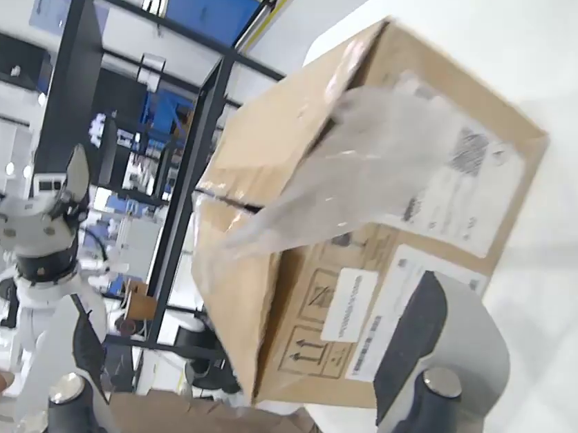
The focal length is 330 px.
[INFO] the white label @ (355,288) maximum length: 5 cm
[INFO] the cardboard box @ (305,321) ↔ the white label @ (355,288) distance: 4 cm
